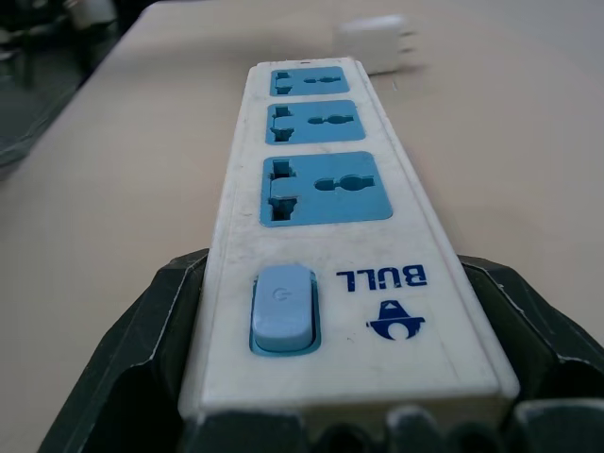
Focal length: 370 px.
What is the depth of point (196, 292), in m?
0.077
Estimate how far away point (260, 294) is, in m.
0.069
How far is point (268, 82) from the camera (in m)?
0.157
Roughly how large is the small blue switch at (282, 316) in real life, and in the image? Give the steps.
True span ~ 1.7 cm
Edge pixels: (282, 265), (282, 351)
Span in the image = 351 - 265 = 86 px
